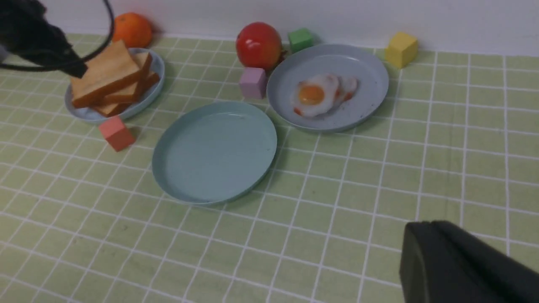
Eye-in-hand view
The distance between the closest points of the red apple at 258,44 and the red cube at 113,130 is 8.1 inches.
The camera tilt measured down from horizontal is 51°.
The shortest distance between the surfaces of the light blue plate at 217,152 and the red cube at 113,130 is 2.1 inches.
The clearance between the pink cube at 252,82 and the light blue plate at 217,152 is 1.0 inches.
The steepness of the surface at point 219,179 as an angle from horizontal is 1°.
